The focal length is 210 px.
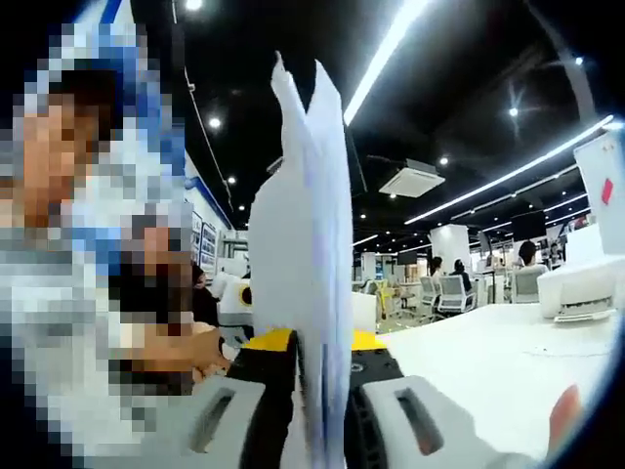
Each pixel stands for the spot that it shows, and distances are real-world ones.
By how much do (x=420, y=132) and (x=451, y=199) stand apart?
2405 millimetres

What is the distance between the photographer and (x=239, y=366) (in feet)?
0.225

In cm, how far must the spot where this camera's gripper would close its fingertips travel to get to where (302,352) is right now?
3.9

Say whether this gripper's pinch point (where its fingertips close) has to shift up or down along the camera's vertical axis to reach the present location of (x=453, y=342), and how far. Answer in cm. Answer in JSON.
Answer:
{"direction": "down", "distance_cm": 23.3}

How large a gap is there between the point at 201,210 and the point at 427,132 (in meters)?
3.825

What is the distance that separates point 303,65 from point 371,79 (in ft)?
2.514

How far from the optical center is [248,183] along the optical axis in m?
3.946

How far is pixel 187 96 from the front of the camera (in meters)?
1.755

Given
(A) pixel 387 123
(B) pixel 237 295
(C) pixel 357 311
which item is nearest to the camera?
(B) pixel 237 295

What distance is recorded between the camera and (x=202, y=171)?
10.131 feet

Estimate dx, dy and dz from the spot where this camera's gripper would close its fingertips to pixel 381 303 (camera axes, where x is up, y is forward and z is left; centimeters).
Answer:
(-81.4, 238.5, -88.1)

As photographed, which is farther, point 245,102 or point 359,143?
point 359,143

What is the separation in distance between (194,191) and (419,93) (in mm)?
3420

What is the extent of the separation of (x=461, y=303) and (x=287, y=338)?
10.336ft

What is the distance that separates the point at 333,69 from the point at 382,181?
7.408 ft

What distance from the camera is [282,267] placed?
0.122m

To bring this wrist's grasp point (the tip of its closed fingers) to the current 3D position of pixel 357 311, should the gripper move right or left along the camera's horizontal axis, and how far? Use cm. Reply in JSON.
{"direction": "right", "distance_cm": 43.4}

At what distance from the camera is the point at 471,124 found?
1.960 m

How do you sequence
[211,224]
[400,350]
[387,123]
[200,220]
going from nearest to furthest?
[400,350] < [387,123] < [200,220] < [211,224]

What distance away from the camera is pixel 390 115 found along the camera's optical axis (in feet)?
7.200

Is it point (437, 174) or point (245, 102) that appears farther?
point (437, 174)

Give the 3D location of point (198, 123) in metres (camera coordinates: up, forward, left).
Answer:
(1.612, 2.250, 1.626)

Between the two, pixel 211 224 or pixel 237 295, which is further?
pixel 211 224

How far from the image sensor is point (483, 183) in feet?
10.285

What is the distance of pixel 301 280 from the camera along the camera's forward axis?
0.103 m

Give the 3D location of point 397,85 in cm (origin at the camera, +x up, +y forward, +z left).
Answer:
(172.1, 171.1, -95.5)

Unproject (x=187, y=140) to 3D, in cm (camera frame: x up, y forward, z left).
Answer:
(146.4, 241.2, 190.5)
